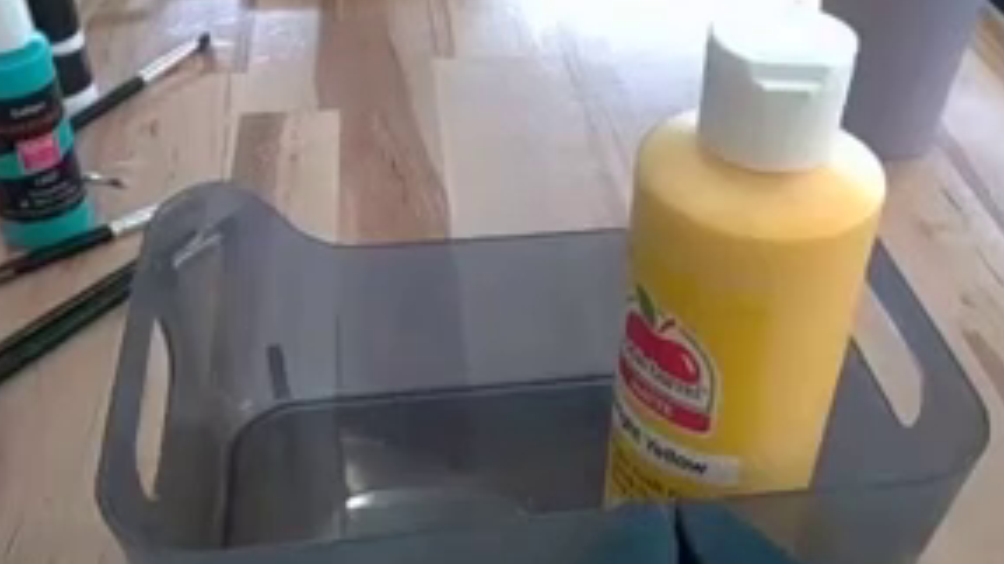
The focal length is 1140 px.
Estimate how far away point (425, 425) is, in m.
0.36
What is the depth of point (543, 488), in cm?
34.7
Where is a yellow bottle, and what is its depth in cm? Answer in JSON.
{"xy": [753, 180], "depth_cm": 21.2}
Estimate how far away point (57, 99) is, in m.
0.40
